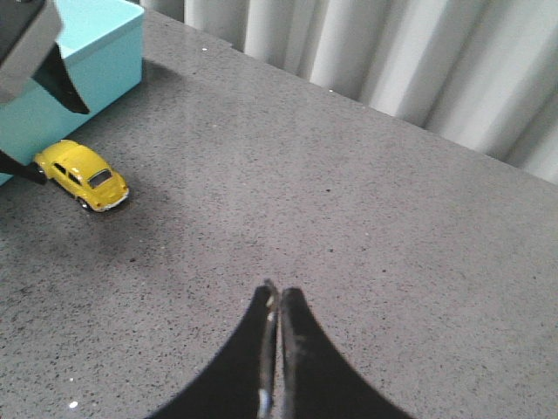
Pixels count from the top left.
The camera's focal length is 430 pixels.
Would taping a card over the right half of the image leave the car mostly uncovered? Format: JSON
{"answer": "yes"}
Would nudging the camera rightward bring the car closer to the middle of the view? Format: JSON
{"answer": "no"}
